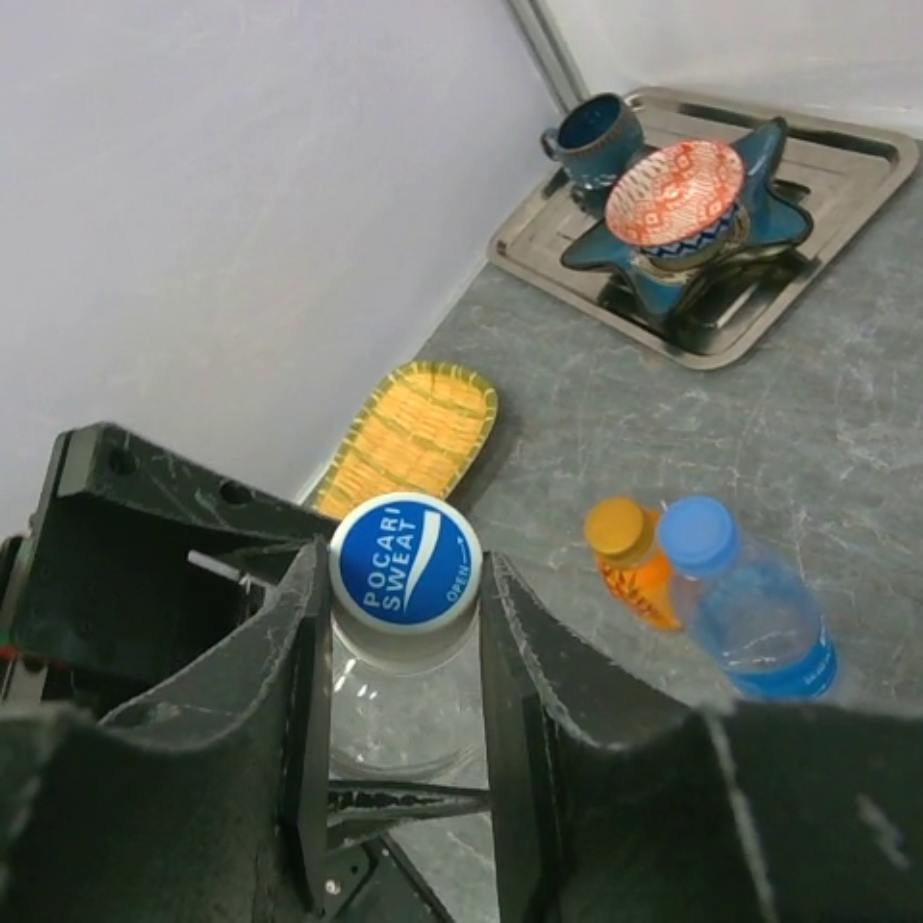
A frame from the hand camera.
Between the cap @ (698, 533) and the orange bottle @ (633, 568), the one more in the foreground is the cap.
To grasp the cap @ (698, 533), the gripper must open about 3cm.
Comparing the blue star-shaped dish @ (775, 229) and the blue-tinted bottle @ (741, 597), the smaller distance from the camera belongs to the blue-tinted bottle.
